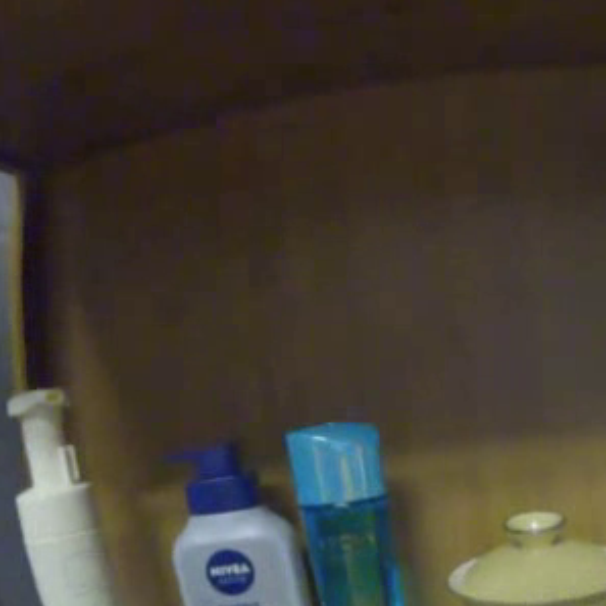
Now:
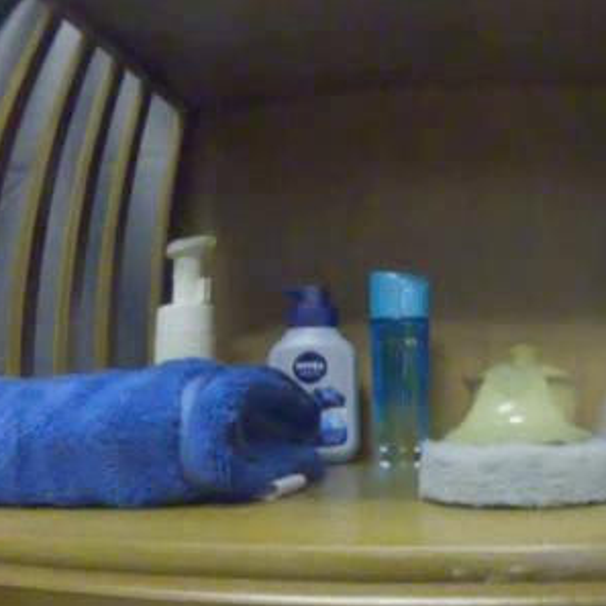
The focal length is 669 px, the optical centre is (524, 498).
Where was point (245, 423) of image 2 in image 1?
out of view
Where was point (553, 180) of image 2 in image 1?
[553, 215]
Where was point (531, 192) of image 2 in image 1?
[522, 237]
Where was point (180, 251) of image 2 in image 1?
[30, 409]
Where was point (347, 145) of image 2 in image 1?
[246, 189]
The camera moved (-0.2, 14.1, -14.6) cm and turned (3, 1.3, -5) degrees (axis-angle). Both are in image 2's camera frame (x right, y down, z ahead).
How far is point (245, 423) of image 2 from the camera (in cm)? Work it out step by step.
In image 1: out of view, so can't triangulate
Depth ~ 24.9 cm
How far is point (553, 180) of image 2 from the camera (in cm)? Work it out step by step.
In image 1: (553, 215)
Lens distortion: too large to triangulate
Depth ~ 48.9 cm
